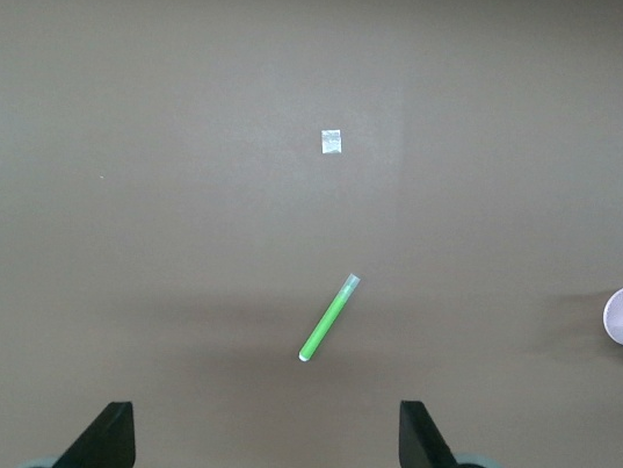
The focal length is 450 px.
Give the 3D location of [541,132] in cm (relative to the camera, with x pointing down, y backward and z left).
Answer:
(-13.0, -58.8, -29.5)

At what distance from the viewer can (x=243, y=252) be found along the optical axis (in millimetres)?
589

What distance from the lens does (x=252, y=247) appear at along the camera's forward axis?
1.931 ft

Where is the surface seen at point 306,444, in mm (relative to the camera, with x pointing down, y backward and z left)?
(287, -607, 7)

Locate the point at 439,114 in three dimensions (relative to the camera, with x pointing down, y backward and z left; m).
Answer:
(-0.153, -0.583, -0.163)

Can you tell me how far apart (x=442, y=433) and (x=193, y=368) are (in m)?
0.349

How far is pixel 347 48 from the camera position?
0.574 metres

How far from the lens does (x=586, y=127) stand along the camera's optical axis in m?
0.589

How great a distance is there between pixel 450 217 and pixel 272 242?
0.771 feet

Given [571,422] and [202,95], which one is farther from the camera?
[571,422]

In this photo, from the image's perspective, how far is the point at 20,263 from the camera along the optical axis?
1.911ft

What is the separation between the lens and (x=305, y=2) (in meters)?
0.569

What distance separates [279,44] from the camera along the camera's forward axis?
1.877 feet

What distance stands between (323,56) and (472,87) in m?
0.195

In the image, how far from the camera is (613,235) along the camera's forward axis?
0.599 m

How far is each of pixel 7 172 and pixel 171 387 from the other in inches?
14.07

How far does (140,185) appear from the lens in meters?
0.580

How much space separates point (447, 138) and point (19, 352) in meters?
0.638

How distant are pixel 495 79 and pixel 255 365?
0.485 m
